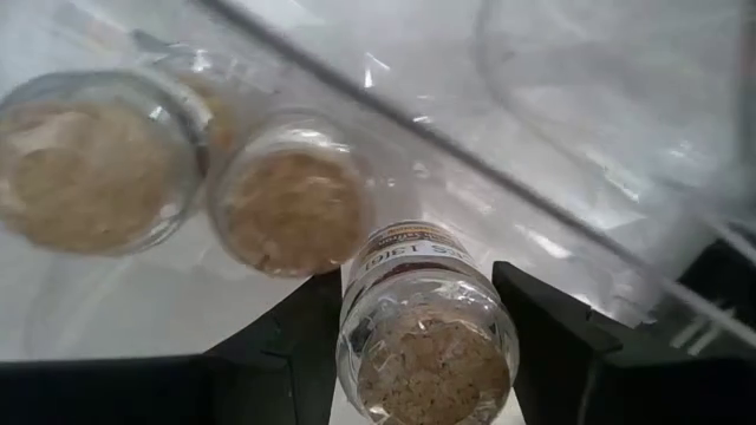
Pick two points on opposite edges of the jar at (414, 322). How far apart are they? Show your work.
Actual span ≈ 3.7 cm
Endpoints: (341, 321), (512, 324)
Apparent span = √((512 − 341)² + (324 − 321)²) = 171 px
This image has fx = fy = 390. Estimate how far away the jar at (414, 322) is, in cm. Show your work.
Depth = focal length × actual span ÷ apparent span = 390 × 3.7 ÷ 171 = 8.4 cm
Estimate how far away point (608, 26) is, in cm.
14.6
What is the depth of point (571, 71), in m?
0.15
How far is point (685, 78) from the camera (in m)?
0.16
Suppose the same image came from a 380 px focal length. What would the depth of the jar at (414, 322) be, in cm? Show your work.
Depth = focal length × actual span ÷ apparent span = 380 × 3.7 ÷ 171 = 8.2 cm
